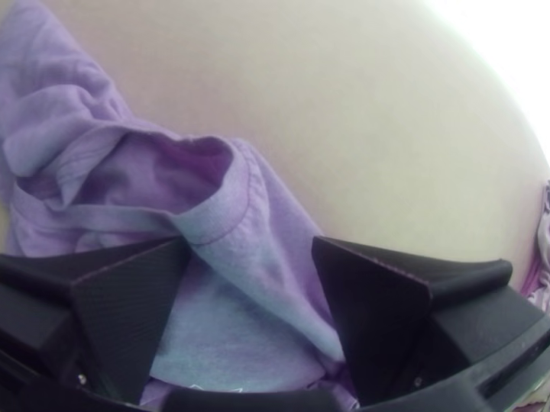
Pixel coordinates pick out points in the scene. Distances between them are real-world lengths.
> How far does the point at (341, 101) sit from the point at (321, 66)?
30mm or so.
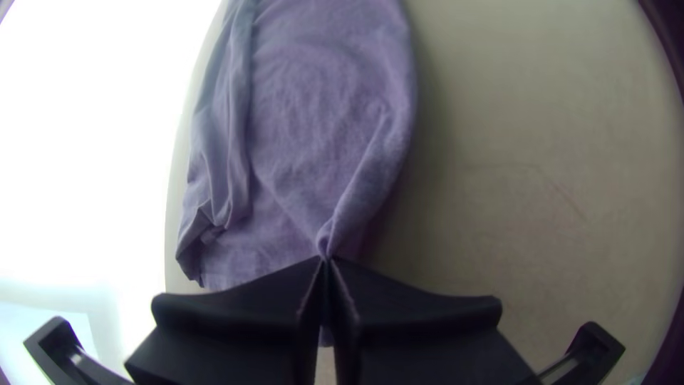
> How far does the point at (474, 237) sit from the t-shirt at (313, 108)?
131mm or so.
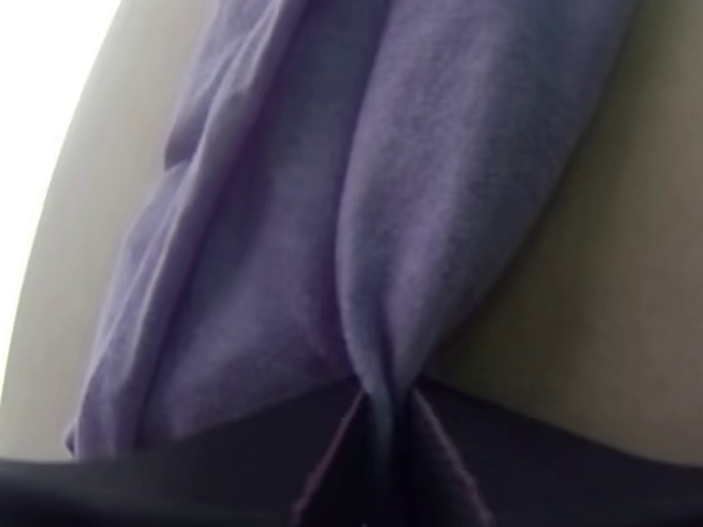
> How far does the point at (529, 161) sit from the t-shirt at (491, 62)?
20mm or so.
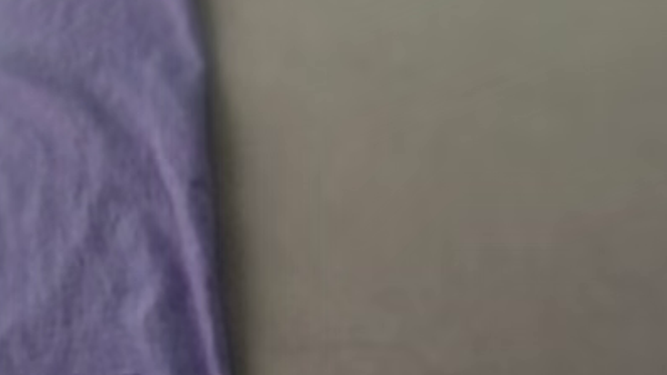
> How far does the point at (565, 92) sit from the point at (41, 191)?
179mm or so.
